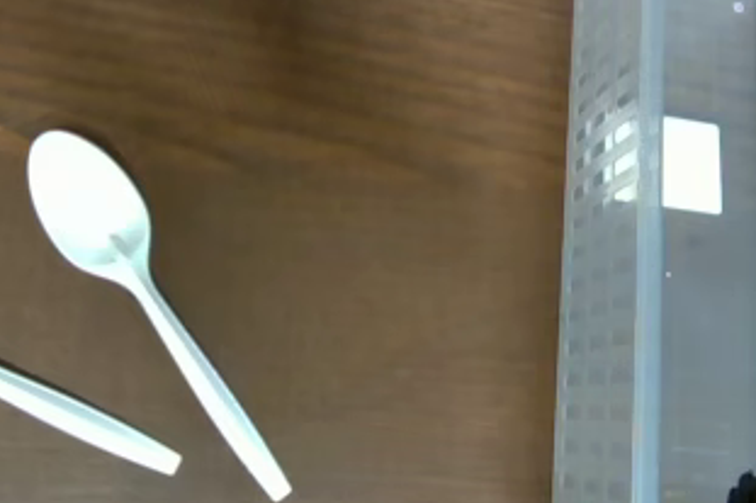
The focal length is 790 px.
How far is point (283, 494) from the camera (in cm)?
31.1
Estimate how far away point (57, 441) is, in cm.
29.9
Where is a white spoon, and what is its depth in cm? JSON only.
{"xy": [88, 202], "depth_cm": 31.4}
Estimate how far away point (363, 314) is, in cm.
33.3
